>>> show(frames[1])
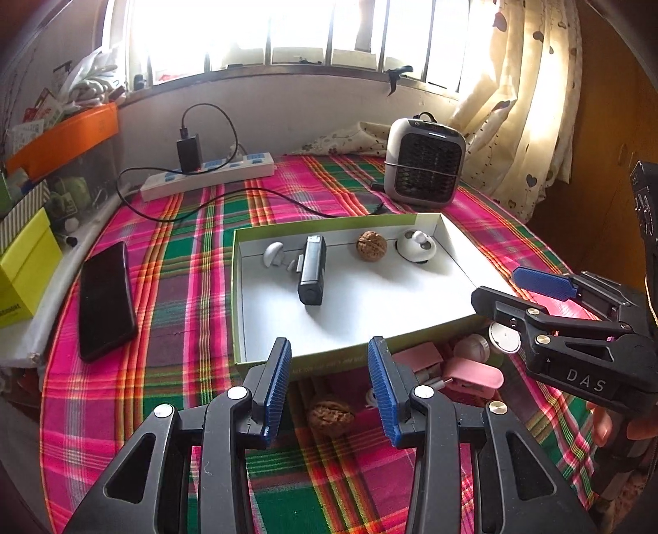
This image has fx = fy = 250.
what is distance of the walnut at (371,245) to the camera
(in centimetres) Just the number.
24.3
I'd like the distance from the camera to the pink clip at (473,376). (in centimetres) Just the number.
14.9
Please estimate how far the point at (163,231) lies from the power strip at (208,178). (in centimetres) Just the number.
14.7
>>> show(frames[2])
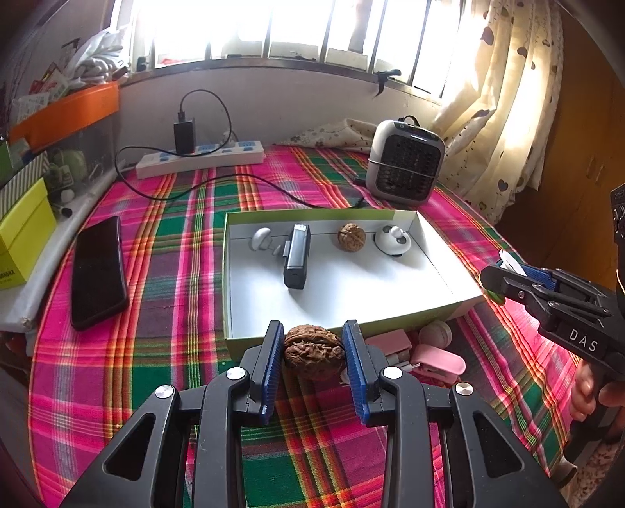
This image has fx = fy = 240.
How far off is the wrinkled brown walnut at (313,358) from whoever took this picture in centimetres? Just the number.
9.9
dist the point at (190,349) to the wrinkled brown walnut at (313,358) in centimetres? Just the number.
11.8
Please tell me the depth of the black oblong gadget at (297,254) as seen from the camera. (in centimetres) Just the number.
21.4
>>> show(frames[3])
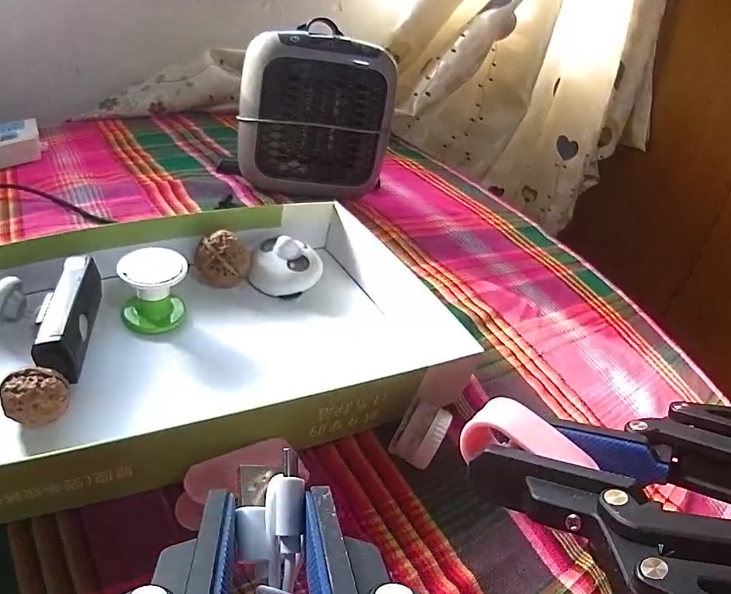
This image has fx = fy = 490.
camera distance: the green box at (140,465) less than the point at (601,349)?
Yes.
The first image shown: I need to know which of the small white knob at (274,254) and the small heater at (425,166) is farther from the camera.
small heater
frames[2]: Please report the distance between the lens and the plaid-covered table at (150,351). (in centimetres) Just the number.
15.3
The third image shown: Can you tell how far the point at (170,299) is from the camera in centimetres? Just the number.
23.4
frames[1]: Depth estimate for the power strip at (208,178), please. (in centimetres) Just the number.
37.8
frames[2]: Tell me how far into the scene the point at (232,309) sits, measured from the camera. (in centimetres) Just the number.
19.4
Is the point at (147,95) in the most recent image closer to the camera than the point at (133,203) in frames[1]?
No.
